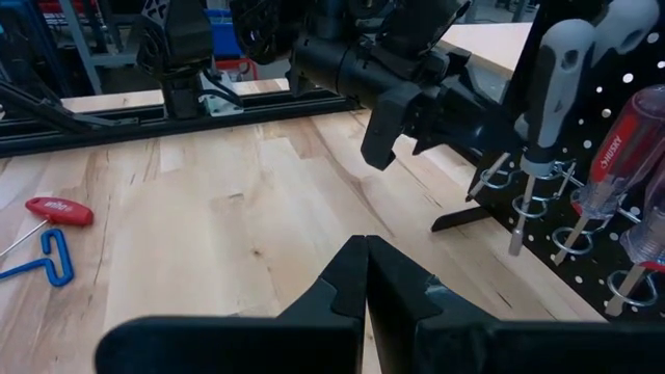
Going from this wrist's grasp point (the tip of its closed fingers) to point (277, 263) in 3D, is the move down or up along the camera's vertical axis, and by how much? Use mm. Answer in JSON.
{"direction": "down", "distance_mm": 52}

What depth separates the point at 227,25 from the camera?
2214mm

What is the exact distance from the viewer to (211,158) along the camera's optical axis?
45.4 centimetres

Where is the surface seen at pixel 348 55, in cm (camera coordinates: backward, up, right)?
(-27.6, 10.9, 1.2)

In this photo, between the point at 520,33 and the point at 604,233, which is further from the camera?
the point at 520,33

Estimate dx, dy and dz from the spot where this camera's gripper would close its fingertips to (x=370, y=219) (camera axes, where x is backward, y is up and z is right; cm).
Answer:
(-26.5, -1.6, 3.0)

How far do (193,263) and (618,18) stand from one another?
0.366 meters

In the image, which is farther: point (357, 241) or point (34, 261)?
point (34, 261)

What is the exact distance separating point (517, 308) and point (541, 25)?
0.775 feet

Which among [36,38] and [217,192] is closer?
[217,192]

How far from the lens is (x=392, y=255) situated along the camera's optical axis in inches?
3.48

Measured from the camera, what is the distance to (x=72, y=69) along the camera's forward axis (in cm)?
212.8

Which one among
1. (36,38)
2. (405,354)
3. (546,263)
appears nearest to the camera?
(405,354)

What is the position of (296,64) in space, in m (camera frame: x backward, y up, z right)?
(-0.306, 0.113, -0.034)

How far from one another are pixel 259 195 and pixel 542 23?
319 mm

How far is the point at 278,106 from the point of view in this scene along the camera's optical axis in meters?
0.554

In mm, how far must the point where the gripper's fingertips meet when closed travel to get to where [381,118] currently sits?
127

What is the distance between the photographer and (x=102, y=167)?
0.424 m

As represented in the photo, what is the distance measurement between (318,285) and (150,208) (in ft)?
1.180

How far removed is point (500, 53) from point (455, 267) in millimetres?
942

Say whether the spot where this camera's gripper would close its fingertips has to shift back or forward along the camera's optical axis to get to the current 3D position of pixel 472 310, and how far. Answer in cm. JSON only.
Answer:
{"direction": "back", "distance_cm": 4.8}

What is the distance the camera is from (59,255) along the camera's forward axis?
1.009ft

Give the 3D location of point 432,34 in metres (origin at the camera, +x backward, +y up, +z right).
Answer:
(-0.241, 0.111, 0.071)

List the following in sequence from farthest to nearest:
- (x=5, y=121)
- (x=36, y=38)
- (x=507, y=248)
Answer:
(x=36, y=38) → (x=5, y=121) → (x=507, y=248)

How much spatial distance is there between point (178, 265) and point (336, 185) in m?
0.198

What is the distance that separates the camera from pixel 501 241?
0.357 meters

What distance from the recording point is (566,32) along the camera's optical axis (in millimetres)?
187
